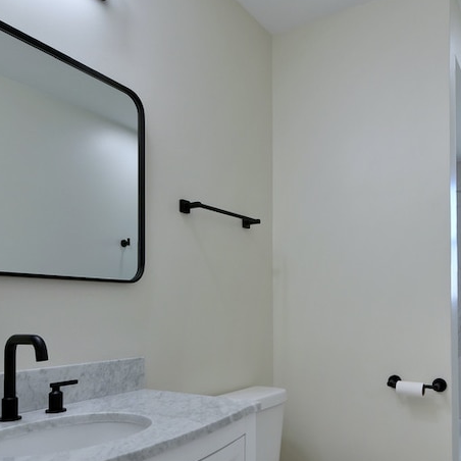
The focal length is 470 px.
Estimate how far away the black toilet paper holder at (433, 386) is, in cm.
187.7
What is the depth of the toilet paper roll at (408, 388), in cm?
190.0
